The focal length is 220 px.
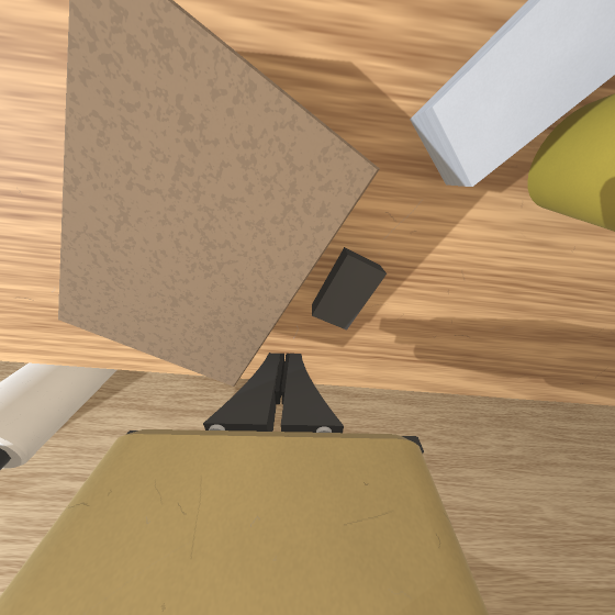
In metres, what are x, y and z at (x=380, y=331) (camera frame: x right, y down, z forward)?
(0.060, 0.020, 0.183)

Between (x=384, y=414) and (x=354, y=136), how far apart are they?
22.93 inches

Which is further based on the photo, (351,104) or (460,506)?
(460,506)

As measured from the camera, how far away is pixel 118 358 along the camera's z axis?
0.660ft

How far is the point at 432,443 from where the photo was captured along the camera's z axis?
497 mm

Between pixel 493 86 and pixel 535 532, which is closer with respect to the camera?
pixel 493 86

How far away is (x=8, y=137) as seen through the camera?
118 millimetres

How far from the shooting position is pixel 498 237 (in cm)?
14.3

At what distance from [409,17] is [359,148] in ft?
0.160

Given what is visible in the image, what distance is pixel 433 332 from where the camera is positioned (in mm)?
183

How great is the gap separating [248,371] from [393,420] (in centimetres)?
47.2

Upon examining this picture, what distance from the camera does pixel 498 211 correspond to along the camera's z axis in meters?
0.135

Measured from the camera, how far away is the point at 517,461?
1.575 ft

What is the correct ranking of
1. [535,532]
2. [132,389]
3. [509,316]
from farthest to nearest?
[132,389], [535,532], [509,316]

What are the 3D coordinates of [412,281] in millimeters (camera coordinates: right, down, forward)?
(76, -19, 159)

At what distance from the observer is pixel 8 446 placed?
245 millimetres

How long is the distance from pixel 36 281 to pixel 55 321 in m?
0.036
